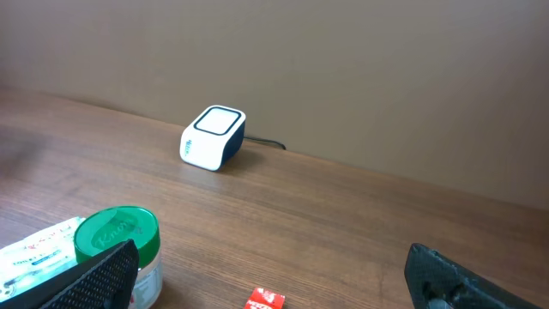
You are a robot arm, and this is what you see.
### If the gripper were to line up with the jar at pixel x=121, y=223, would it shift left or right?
left

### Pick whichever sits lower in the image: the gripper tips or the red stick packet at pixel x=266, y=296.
the red stick packet at pixel x=266, y=296

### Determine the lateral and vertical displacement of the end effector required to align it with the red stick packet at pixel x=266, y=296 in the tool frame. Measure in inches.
left: 0.3 in, then down: 7.2 in

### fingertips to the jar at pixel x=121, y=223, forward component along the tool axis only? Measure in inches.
around 4.9 in

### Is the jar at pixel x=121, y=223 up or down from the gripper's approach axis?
down

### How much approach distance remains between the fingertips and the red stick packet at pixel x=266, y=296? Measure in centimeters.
around 12.8 cm

